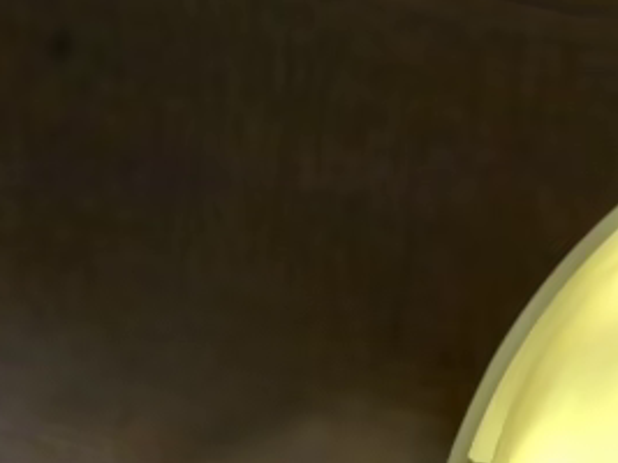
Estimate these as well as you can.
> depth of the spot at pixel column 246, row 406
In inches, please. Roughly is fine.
Around 5 inches.
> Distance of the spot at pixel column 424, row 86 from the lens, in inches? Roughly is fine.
Roughly 5 inches.
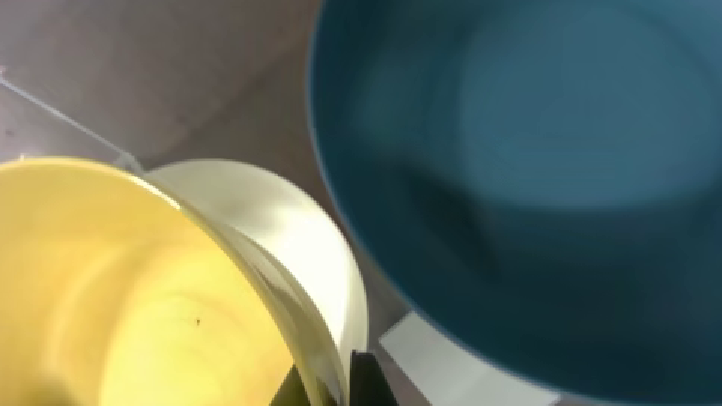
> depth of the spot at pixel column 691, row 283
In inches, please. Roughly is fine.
Around 7 inches.
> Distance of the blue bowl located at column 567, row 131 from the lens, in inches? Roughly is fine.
Roughly 8 inches.
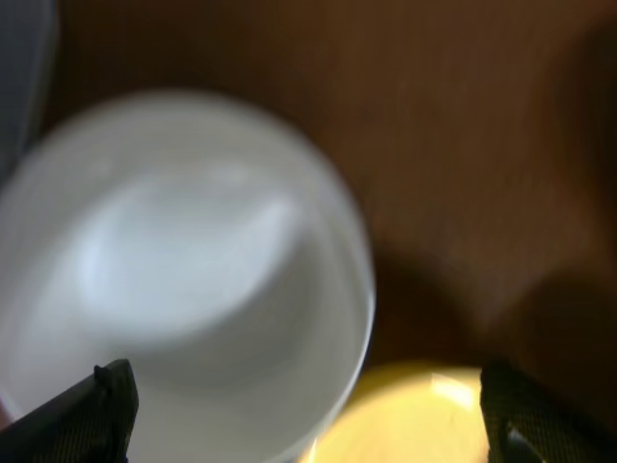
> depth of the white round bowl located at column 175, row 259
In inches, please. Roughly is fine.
Around 7 inches.
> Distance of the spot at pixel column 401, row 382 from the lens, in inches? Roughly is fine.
Roughly 7 inches.
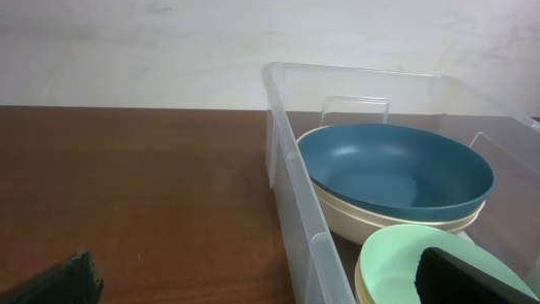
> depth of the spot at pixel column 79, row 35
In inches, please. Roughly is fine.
Around 20 inches.
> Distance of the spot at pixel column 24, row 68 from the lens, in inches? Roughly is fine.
Roughly 21 inches.
